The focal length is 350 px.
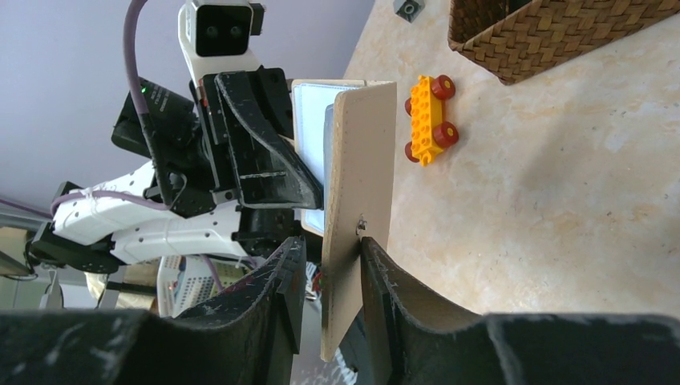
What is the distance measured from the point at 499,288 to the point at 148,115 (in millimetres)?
325

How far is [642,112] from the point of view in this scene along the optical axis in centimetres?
23.5

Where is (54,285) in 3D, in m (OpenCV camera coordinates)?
(-0.482, 0.152, 0.579)

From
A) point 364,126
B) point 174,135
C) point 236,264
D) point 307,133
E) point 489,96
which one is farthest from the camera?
point 236,264

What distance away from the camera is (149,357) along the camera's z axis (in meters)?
0.03

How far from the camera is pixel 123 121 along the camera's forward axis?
0.29 meters

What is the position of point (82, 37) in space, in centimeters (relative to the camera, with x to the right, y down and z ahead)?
(-44.5, -27.2, 59.1)

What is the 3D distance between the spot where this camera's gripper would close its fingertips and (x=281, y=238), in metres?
0.35

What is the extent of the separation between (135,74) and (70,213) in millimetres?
296

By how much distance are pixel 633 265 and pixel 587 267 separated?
0.03m

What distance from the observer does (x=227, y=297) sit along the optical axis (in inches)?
3.26

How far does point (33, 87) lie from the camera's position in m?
0.60

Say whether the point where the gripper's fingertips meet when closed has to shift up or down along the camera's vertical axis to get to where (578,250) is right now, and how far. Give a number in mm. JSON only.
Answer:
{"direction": "down", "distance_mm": 20}

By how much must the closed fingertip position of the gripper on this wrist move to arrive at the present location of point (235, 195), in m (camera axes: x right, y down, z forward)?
(-0.078, -0.020, 0.121)

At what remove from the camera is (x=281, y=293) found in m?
0.09

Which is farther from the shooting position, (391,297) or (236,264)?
(236,264)

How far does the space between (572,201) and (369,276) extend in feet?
0.75

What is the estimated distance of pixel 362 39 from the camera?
0.67 metres

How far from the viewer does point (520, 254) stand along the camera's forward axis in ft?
0.94

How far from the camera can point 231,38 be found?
25.6 cm

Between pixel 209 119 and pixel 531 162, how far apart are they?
0.879 feet

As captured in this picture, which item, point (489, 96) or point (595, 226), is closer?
point (595, 226)

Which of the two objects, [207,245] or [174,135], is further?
[207,245]

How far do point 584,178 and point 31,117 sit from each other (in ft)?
2.74

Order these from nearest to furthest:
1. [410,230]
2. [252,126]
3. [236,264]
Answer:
[252,126] → [410,230] → [236,264]

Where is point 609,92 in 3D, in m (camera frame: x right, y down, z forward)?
(0.202, -0.077, 0.258)

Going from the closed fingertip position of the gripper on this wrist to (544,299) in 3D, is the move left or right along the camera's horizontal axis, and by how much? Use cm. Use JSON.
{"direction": "right", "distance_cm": 16.0}
